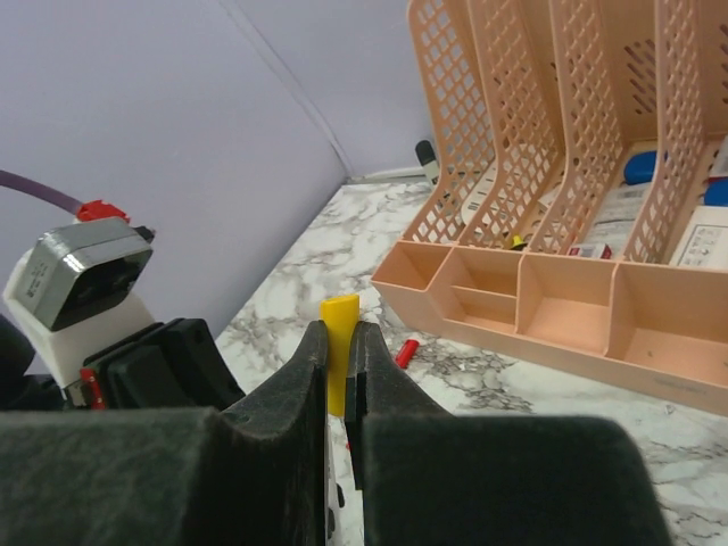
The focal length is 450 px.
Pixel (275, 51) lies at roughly 0.789m from the camera.
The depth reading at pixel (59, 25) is 0.602m.
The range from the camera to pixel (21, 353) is 0.227m.
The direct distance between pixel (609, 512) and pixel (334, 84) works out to 0.823m.
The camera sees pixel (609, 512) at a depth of 0.030m.
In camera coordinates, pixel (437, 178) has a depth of 0.670m.
